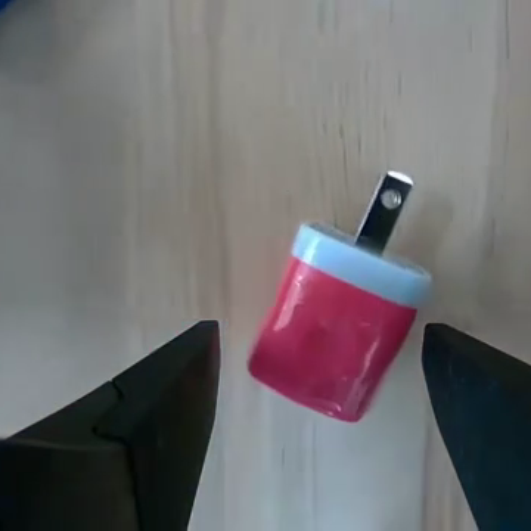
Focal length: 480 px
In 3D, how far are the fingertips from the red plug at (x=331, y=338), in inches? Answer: 0.7
